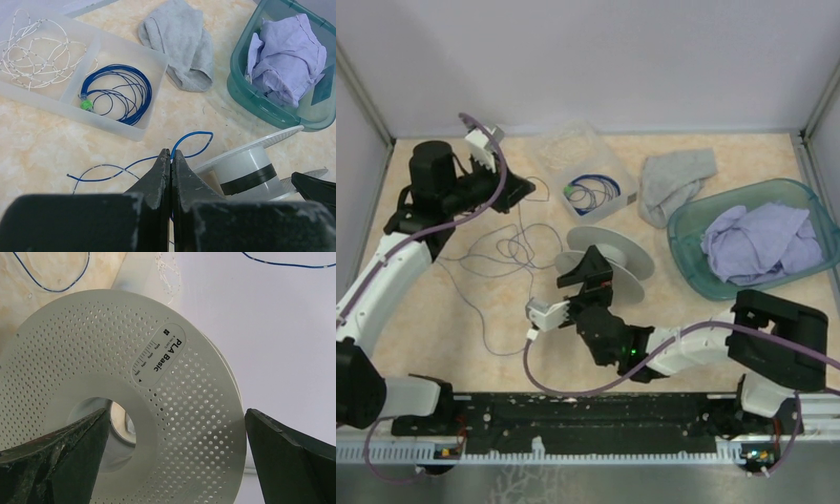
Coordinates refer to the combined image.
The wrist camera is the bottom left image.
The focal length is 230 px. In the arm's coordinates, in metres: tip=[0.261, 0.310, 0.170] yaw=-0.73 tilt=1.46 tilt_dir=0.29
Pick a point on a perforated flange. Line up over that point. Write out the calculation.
Perforated flange: at (119, 388)
Spot straight below the gripper: (47, 410)
Error right in the image ~ -0.009 m (measured parallel to the ground, though from here the point appears right of the landing spot)
Error up in the image ~ 0.015 m
Image right, in the arm's axes = (cos(yaw), sin(yaw)) = (cos(-0.73), sin(-0.73)) = (0.745, -0.667)
Image up, in the arm's axes = (-sin(yaw), cos(yaw)) = (0.667, 0.745)
Move = error right * image right + error up * image up = -0.009 * (0.745, -0.667) + 0.015 * (0.667, 0.745) = (0.003, 0.017) m
Goal = tip + move = (0.261, 0.310) + (0.003, 0.017) = (0.264, 0.327) m
Distance to move = sqrt(0.003**2 + 0.017**2) = 0.017 m
Already lined up (within 0.02 m)? 0.017 < 0.02, so yes
